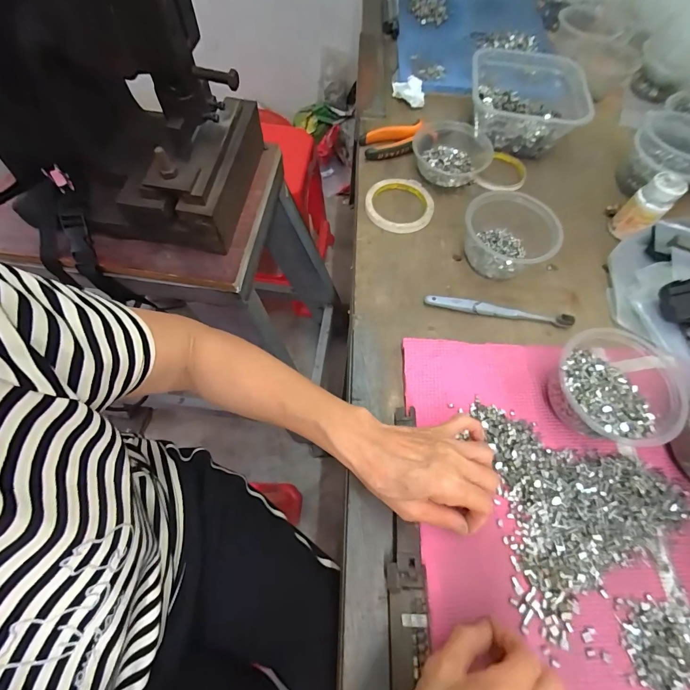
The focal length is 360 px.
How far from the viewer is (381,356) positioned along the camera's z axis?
421 mm

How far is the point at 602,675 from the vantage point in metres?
0.292

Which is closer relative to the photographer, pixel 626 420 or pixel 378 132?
pixel 626 420

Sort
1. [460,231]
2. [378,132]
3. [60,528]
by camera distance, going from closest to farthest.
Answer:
1. [60,528]
2. [460,231]
3. [378,132]

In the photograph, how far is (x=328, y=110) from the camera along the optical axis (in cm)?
139.1

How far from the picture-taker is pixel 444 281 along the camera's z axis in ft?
1.542

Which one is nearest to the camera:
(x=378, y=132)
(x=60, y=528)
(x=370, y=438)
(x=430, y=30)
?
(x=60, y=528)

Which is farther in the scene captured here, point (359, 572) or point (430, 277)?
point (430, 277)

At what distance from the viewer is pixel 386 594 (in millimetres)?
321

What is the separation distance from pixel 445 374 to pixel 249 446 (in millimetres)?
838

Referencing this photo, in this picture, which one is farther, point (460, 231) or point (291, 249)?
point (291, 249)

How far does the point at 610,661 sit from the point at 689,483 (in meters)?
0.184

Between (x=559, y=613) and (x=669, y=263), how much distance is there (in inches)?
17.92

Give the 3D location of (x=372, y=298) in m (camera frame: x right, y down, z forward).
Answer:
(0.035, -0.058, 0.453)

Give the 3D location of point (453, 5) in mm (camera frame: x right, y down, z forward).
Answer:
(220, -692, 733)

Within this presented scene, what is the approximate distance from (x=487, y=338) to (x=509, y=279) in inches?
3.64

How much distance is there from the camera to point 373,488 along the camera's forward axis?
0.299 metres

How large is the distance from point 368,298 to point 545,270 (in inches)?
9.84

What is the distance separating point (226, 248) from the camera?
51.3 centimetres

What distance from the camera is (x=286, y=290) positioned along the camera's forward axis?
107.9 cm

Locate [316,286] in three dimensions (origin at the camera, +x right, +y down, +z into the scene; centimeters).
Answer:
(-7.7, -16.2, 99.2)

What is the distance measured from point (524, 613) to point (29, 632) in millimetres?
356

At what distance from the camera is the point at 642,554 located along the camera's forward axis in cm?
32.9
